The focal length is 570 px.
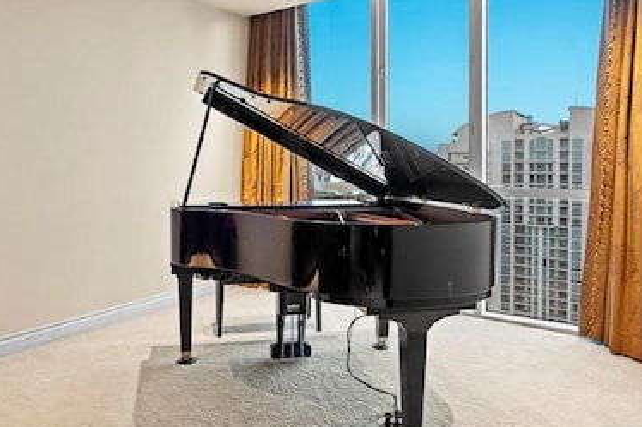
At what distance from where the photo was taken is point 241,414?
2.55 metres

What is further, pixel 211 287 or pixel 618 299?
pixel 211 287

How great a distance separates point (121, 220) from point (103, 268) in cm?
35

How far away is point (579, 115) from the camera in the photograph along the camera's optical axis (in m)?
3.84

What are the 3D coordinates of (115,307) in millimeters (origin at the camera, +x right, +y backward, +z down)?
(-1438, -3919, 657)

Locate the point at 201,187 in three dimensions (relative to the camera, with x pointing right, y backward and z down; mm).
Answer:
(-1003, -4700, -219)

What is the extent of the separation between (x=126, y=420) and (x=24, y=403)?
539 mm

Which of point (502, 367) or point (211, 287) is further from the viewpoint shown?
point (211, 287)

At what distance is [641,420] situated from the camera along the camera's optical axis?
2.65m

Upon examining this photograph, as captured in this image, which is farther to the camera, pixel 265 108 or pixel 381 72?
pixel 381 72

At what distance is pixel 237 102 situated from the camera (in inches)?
112

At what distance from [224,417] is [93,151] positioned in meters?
2.08

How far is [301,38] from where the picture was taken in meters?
4.90

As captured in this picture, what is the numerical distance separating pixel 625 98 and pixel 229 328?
2.78m

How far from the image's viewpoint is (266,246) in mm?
2372

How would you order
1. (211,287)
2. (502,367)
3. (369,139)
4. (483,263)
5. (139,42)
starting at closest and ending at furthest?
(483,263)
(369,139)
(502,367)
(139,42)
(211,287)

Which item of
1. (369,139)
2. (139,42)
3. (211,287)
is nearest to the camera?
(369,139)

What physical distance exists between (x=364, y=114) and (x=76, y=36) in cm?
231

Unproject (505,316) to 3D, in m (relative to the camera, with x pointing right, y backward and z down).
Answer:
(1.29, -4.21, 0.72)

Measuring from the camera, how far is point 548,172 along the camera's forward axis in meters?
4.00

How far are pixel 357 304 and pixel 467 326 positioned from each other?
218cm

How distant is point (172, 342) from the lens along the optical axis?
138 inches

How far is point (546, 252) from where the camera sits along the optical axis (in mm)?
4062
